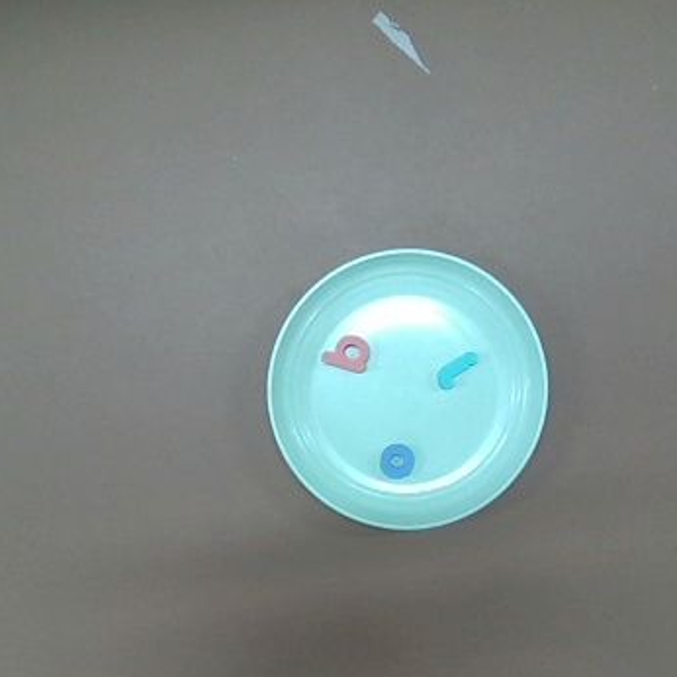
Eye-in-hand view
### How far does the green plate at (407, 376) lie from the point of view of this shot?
Close to 0.554 meters.

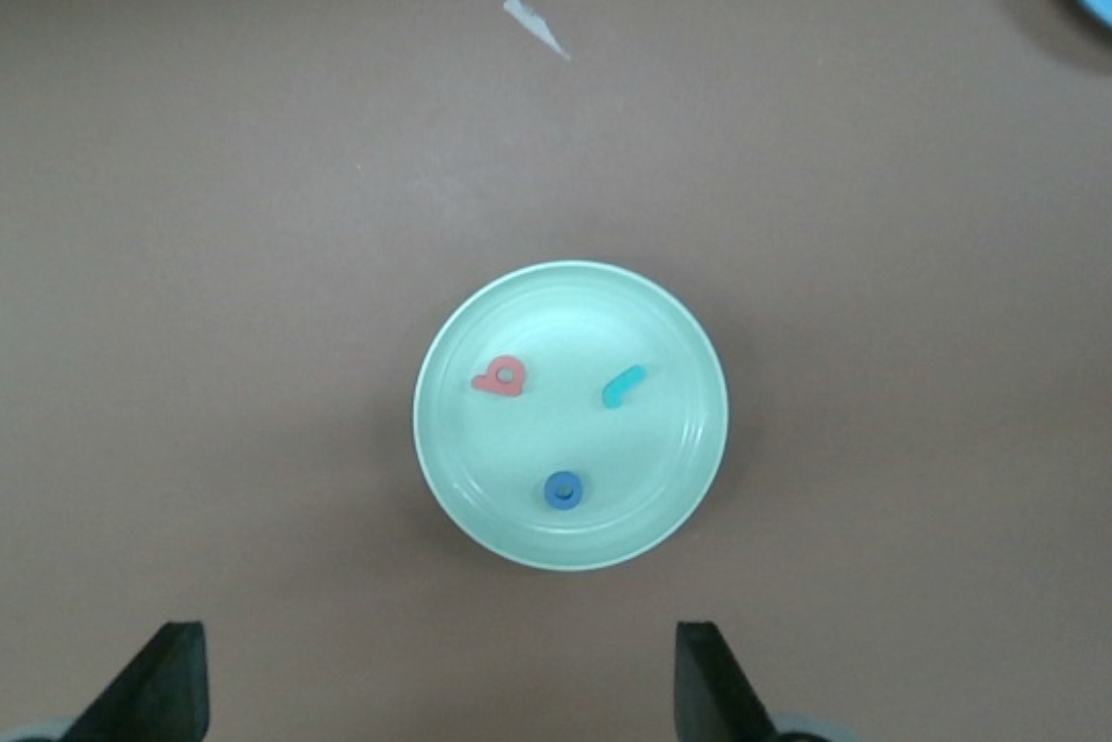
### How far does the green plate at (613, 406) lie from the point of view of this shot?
Close to 0.517 meters.

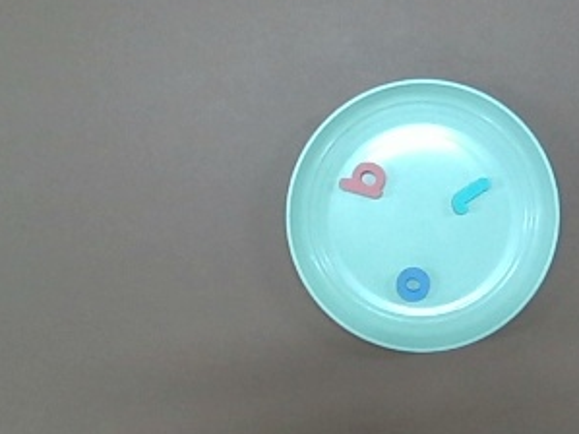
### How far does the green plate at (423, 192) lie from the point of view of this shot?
Close to 0.563 meters.

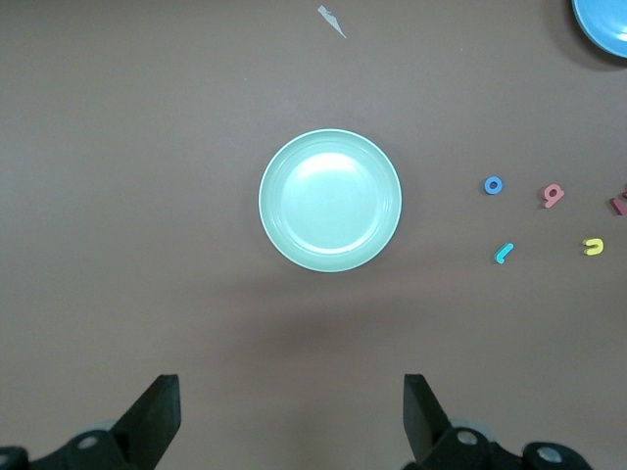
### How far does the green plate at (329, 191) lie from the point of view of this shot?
Close to 0.544 meters.

